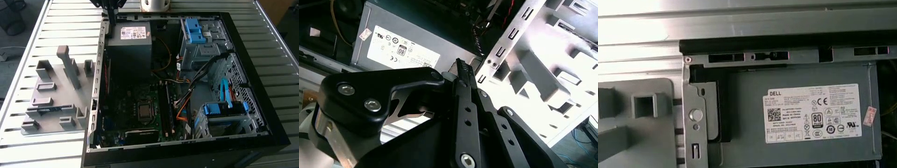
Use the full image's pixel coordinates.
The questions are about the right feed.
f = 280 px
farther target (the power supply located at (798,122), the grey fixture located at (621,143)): grey fixture
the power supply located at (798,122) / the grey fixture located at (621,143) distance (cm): 24
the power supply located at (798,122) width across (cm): 8
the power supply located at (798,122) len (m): 0.12
